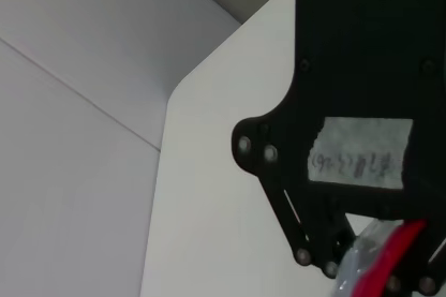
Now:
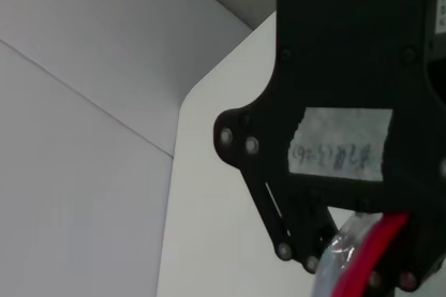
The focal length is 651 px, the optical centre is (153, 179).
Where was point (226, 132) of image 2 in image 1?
[245, 140]
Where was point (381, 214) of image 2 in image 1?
[401, 221]
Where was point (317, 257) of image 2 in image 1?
[337, 263]
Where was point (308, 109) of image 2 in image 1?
[327, 119]
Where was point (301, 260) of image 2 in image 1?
[320, 265]
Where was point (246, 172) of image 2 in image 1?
[264, 179]
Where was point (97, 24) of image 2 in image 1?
[85, 15]
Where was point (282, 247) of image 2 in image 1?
[301, 252]
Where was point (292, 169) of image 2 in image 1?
[311, 177]
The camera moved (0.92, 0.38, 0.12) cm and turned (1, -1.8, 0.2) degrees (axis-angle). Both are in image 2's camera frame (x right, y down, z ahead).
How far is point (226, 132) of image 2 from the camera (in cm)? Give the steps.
In image 1: (245, 140)
Lens distortion: small
Without the rotation = (245, 140) rotated by (-1, 1.8, -0.2) degrees = (266, 151)
Shift in x = 266 - 226 = 40 px
Pixels from centre = 266 - 153 = 113 px
Depth = (focal length * move right - pixels from centre * move ahead) / shift = (651 * 0.92 - 113 * 0.12) / 40 = (598.92 - 13.56) / 40 = 585.36 / 40 = 14.6 cm
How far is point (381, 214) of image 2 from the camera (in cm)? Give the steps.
In image 1: (401, 221)
Lens distortion: small
Without the rotation = (401, 221) rotated by (-1, 1.8, -0.2) degrees = (425, 232)
Shift in x = 425 - 381 = 44 px
Pixels from centre = 425 - 153 = 272 px
Depth = (focal length * move right - pixels from centre * move ahead) / shift = (651 * 0.92 - 272 * 0.12) / 44 = (598.92 - 32.64) / 44 = 566.28 / 44 = 12.9 cm
